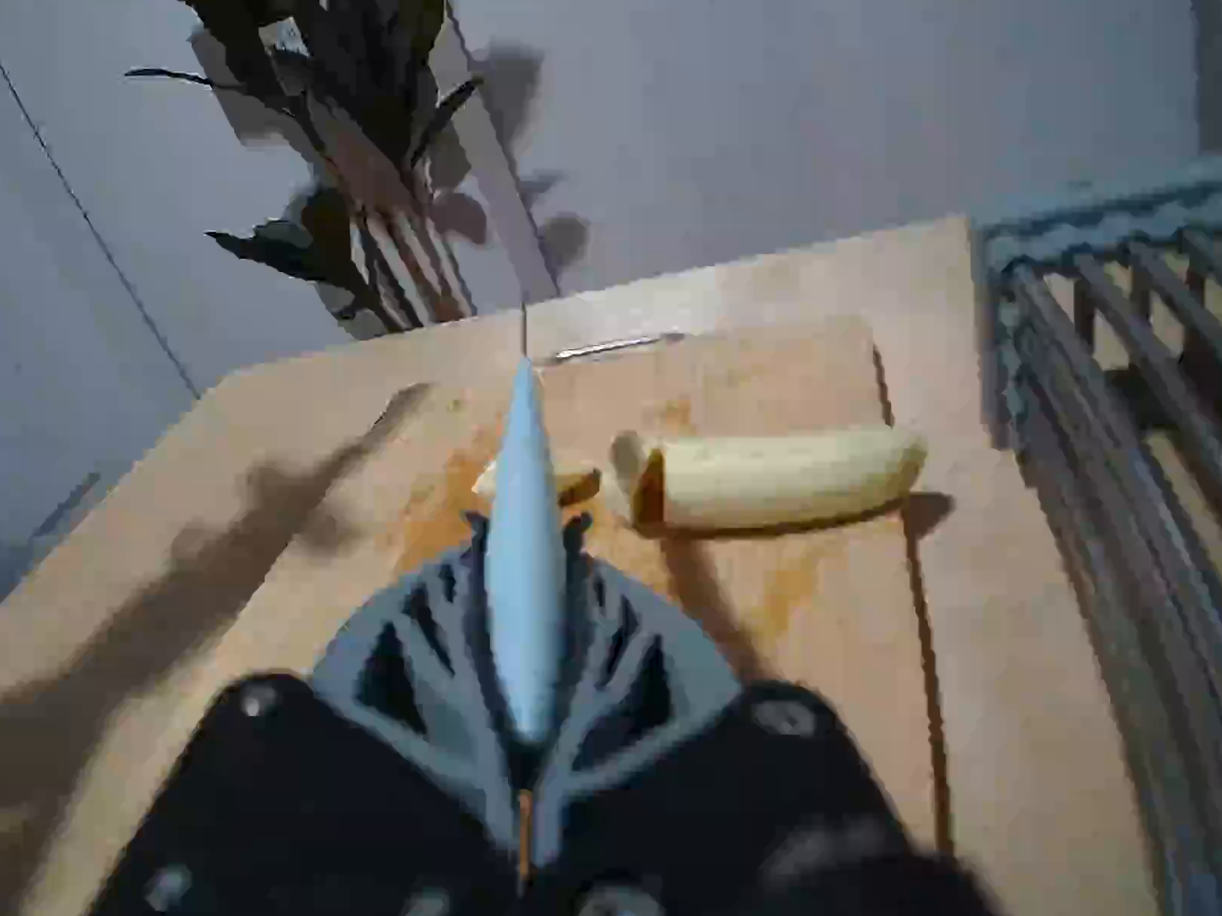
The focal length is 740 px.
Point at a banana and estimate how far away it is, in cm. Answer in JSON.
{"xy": [770, 477], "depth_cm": 23.5}
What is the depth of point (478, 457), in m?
0.34
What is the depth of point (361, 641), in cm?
8.5
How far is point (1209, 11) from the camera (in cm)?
111.7
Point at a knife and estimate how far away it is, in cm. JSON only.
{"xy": [525, 522], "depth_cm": 10.8}
